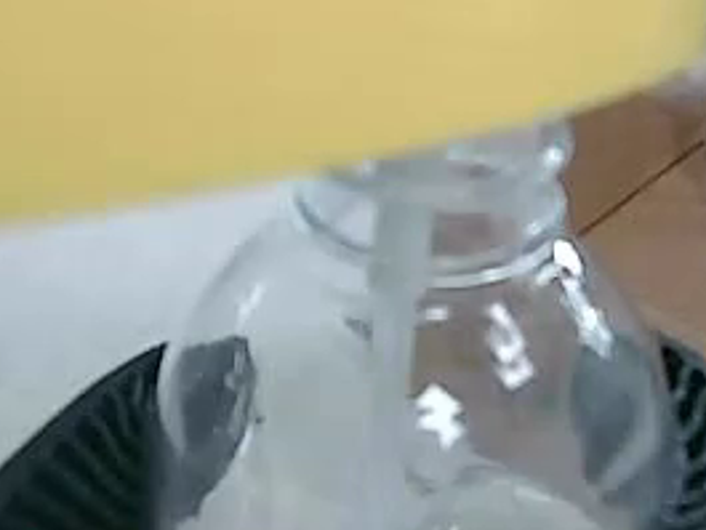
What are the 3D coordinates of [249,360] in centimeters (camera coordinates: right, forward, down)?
(-0.8, 10.0, 0.8)

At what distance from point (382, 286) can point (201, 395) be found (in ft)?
0.066

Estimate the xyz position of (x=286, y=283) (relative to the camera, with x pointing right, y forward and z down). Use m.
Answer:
(-0.005, 0.099, 0.001)

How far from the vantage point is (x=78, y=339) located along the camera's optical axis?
0.328 metres

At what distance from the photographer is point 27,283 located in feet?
1.141

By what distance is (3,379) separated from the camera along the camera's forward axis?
31.9 centimetres

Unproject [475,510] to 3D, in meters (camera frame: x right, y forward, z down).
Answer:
(0.010, 0.098, 0.020)

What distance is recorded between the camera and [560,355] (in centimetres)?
9.8

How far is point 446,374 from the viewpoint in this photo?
0.096 metres

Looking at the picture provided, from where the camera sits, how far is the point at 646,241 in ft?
1.080

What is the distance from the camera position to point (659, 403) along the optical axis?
0.341 ft

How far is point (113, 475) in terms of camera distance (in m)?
0.105

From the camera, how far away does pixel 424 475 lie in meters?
0.097
